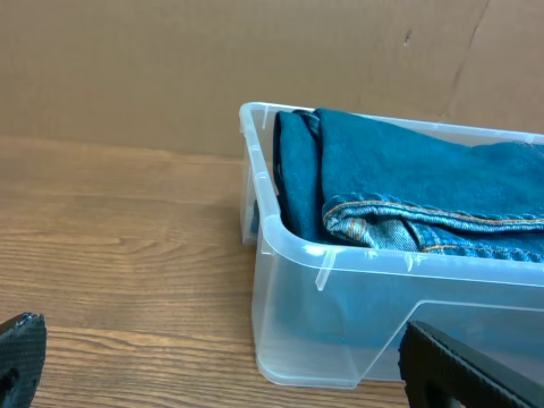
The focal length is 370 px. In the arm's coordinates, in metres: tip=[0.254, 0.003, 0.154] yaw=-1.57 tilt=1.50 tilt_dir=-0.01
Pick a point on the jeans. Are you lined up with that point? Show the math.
Jeans: at (447, 180)
Spot straight below the gripper: below the image
Gap right in the image ≈ 0.181 m
Gap up in the image ≈ 0.192 m
Image right, in the arm's axes = (cos(yaw), sin(yaw)) = (cos(-1.57), sin(-1.57)) = (0.001, -1.000)
Image up, in the arm's axes = (-sin(yaw), cos(yaw)) = (1.000, 0.001)
Move = gap right · image right + gap up · image up = 0.181 · (0.001, -1.000) + 0.192 · (1.000, 0.001) = (0.192, -0.181) m
New position = tip + move = (0.254, 0.003) + (0.192, -0.181) = (0.446, -0.178) m
Length of the move = √(0.192² + (-0.181)²) = 0.264 m
Lined up (within 0.02 m)? 0.264 ≥ 0.02, so no
